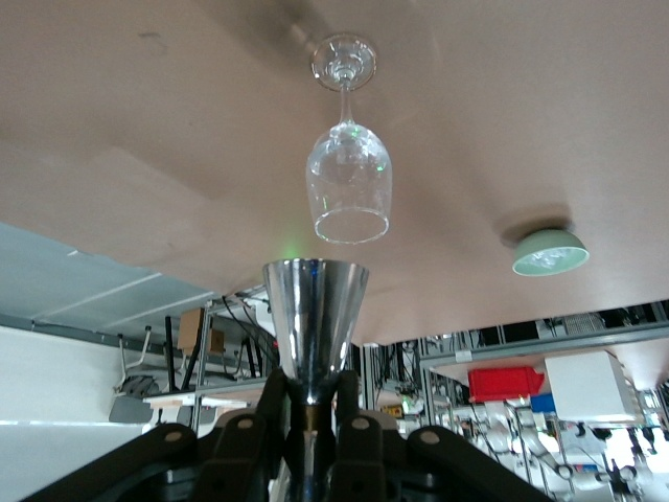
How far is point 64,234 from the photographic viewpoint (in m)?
0.73

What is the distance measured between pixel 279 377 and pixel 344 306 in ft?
0.12

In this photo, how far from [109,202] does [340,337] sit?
2.042ft

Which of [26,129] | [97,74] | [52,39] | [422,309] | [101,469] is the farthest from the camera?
[422,309]

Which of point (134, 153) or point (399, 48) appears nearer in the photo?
point (399, 48)

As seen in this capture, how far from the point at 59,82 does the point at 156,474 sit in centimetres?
48.0

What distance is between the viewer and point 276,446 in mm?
132

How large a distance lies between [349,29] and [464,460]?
1.299 ft

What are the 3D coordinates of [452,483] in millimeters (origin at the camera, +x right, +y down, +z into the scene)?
(28, 55, 98)

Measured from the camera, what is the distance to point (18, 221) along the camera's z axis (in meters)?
0.68

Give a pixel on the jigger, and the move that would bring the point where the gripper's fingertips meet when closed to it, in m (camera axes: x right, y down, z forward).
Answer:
(315, 307), offset (0.002, -0.043, -0.017)

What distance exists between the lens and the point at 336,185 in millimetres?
333

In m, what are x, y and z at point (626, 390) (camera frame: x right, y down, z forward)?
(1.465, 0.685, 2.036)

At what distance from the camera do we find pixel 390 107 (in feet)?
1.58

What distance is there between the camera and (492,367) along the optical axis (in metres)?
2.30

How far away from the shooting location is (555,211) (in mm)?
718

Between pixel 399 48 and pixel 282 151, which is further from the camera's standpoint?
pixel 282 151

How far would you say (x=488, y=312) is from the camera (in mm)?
1281
